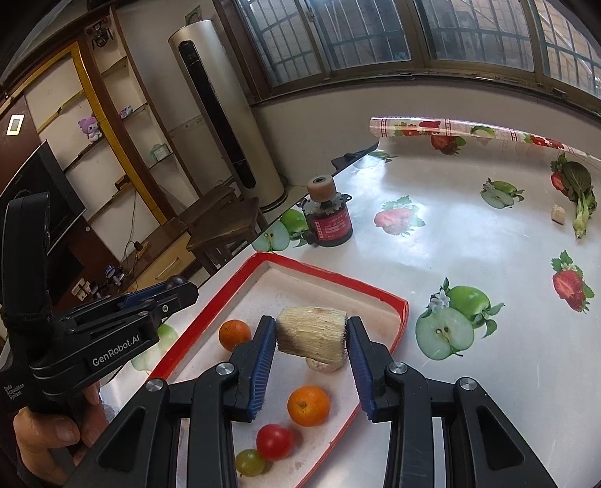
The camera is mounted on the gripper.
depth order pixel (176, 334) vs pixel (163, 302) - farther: Pixel (176, 334)
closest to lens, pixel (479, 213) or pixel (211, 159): Pixel (479, 213)
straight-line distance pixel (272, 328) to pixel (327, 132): 164.7 cm
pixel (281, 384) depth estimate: 20.1 cm
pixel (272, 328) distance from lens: 11.0 cm
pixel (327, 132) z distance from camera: 153.2 cm
